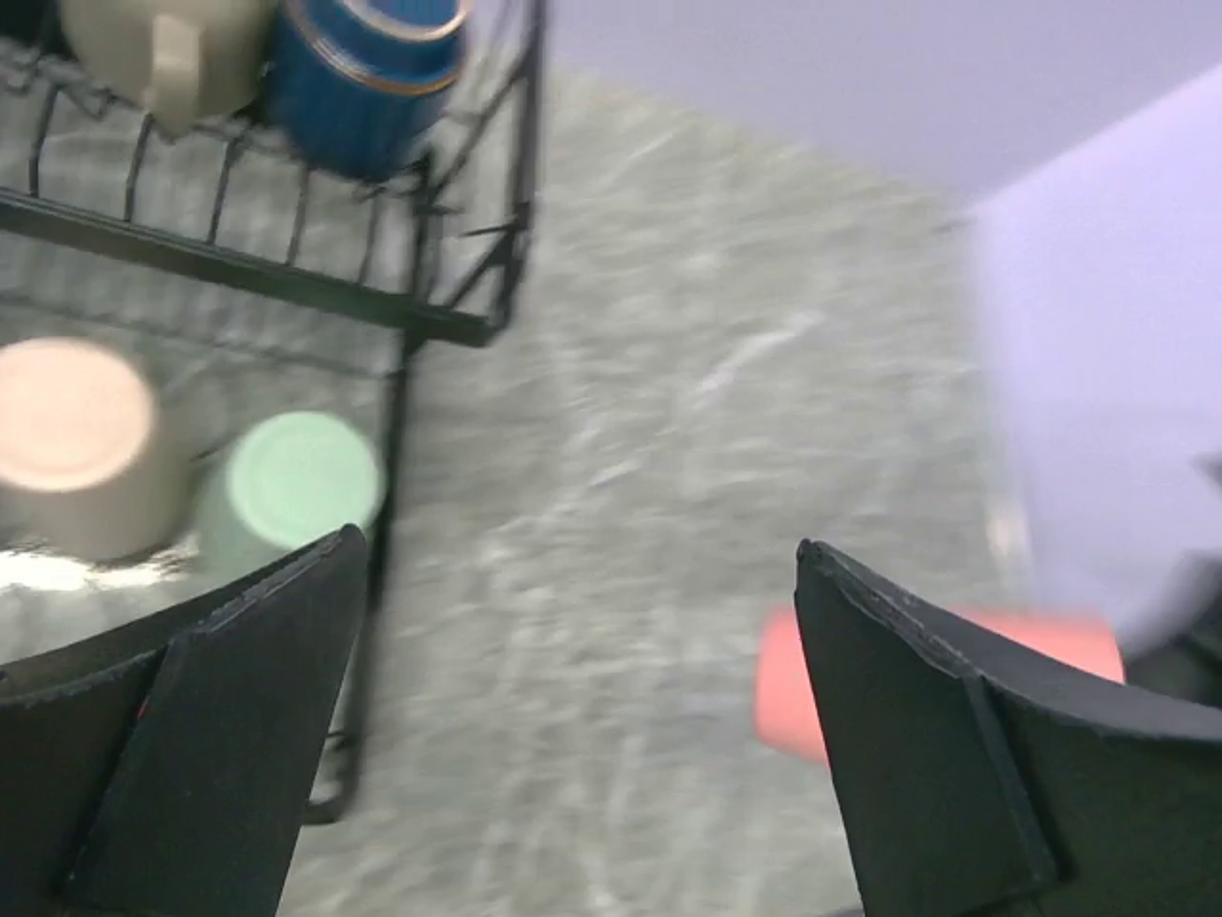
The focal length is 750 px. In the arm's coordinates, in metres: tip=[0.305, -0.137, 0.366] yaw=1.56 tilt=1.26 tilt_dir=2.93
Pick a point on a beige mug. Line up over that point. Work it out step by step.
Beige mug: pixel (163, 48)
Going straight down, the gripper lands at: (288, 653)
Offset right in the picture ≈ -0.100 m
Offset up in the picture ≈ 0.167 m
Picture right, in the arm's axes = (cos(yaw), sin(yaw)) = (cos(1.56), sin(1.56)) = (0.011, 1.000)
Picture up, in the arm's axes = (-sin(yaw), cos(yaw)) = (-1.000, 0.011)
Move = offset right · picture right + offset up · picture up = -0.100 · (0.011, 1.000) + 0.167 · (-1.000, 0.011) = (-0.168, -0.098) m
Goal = tip + move = (0.305, -0.137) + (-0.168, -0.098) = (0.137, -0.235) m
Distance to move = √((-0.168)² + (-0.098)²) = 0.194 m
Lined up before moving (within 0.02 m)? 0.194 ≥ 0.02, so no
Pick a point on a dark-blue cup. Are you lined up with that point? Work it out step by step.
Dark-blue cup: pixel (363, 77)
Going straight down, the gripper lands at: (288, 653)
Offset right in the picture ≈ -0.042 m (as if seen from straight overhead; perspective puts the point's pixel right of the landing spot)
Offset up in the picture ≈ 0.171 m
Picture right, in the arm's axes = (cos(yaw), sin(yaw)) = (cos(1.56), sin(1.56)) = (0.011, 1.000)
Picture up, in the arm's axes = (-sin(yaw), cos(yaw)) = (-1.000, 0.011)
Move = offset right · picture right + offset up · picture up = -0.042 · (0.011, 1.000) + 0.171 · (-1.000, 0.011) = (-0.171, -0.040) m
Goal = tip + move = (0.305, -0.137) + (-0.171, -0.040) = (0.134, -0.177) m
Distance to move = √((-0.171)² + (-0.040)²) = 0.176 m
Lined up (within 0.02 m)? 0.176 ≥ 0.02, so no
